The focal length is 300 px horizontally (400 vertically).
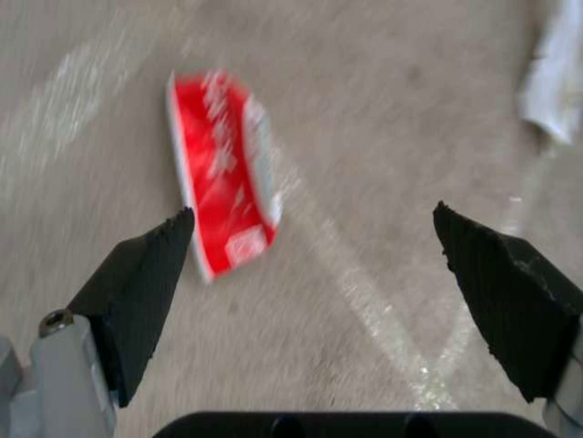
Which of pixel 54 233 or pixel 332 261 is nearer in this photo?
pixel 54 233

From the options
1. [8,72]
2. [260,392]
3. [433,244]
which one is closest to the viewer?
[8,72]

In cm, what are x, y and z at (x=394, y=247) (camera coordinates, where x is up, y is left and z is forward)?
(-3.0, -14.5, 42.2)

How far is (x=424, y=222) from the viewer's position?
44.1 centimetres

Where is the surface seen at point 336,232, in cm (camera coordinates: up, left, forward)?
(-1.3, -5.7, 38.7)

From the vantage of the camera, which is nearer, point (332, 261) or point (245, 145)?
point (245, 145)

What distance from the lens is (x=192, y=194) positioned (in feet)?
0.963

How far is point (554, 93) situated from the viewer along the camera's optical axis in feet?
1.710

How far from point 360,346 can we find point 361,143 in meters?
0.207

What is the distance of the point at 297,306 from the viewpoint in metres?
0.369

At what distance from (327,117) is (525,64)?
0.402 meters

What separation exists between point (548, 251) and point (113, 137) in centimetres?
71.9

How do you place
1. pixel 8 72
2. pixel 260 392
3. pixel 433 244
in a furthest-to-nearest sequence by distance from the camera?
pixel 433 244 → pixel 260 392 → pixel 8 72

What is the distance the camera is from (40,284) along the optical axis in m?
0.272

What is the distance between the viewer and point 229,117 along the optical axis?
0.999 ft

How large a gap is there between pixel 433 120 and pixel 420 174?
0.218 feet

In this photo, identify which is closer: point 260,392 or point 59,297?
point 59,297

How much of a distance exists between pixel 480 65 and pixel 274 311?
44.1cm

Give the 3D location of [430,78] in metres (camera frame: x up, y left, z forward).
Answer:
(0.156, -0.205, 0.439)

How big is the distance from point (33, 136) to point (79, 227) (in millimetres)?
71

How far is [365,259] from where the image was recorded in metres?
0.405

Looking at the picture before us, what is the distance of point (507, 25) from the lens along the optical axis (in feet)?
1.628

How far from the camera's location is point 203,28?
1.046 ft
